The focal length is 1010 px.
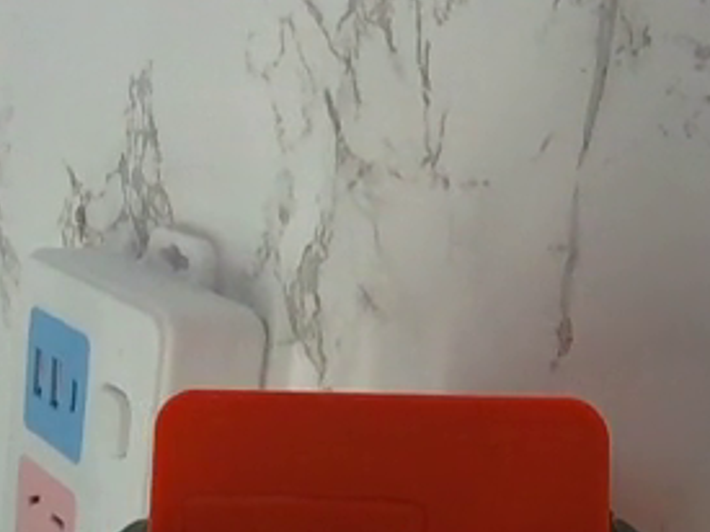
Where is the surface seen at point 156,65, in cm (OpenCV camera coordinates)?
(-5.4, -5.3, 28.6)

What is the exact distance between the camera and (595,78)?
17.9cm

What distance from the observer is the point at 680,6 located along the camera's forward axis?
0.549 feet

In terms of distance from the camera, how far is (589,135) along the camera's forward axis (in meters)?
0.179

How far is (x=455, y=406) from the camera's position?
127 mm

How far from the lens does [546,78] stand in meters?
0.187

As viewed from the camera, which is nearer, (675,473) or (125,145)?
(675,473)

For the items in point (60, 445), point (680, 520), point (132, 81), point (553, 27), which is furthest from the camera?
point (132, 81)

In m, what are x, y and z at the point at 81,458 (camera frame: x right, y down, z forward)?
(-0.069, 0.048, 0.252)

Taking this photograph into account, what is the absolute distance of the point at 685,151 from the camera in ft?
0.542

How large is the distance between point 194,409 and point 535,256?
8.1 centimetres

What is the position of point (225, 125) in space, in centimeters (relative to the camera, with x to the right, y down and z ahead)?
(-3.2, -3.4, 26.1)

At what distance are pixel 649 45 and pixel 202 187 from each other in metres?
0.132

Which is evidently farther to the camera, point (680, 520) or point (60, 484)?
point (60, 484)

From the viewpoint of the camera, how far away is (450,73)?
0.204 metres

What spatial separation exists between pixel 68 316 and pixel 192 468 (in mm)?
139

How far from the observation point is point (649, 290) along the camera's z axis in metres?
0.169

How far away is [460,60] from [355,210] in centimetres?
4.1

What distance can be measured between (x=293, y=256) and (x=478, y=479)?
12.3cm

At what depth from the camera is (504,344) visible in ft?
0.627

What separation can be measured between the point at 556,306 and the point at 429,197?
3.9cm

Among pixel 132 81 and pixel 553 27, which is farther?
pixel 132 81

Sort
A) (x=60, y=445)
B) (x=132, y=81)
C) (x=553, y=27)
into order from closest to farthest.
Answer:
(x=553, y=27), (x=60, y=445), (x=132, y=81)
